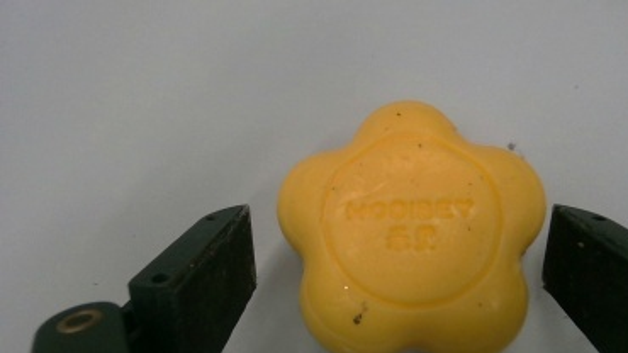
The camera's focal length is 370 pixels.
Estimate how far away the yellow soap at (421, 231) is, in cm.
8.6
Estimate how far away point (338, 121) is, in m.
0.131
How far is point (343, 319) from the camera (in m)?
0.077
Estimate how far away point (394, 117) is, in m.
0.094
